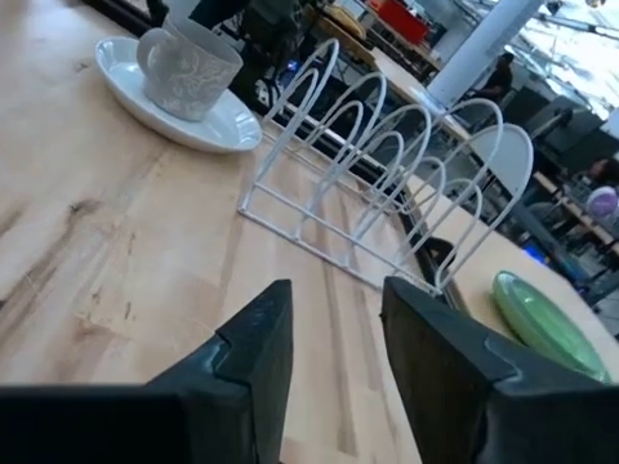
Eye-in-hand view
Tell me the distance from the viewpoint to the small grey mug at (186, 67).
approx. 18.6 in
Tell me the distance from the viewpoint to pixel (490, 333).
approx. 2.9 in
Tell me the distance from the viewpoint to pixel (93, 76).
approx. 18.9 in
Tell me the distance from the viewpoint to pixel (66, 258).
approx. 10.9 in
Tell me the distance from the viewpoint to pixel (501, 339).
approx. 2.8 in
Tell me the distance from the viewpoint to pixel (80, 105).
approx. 16.5 in
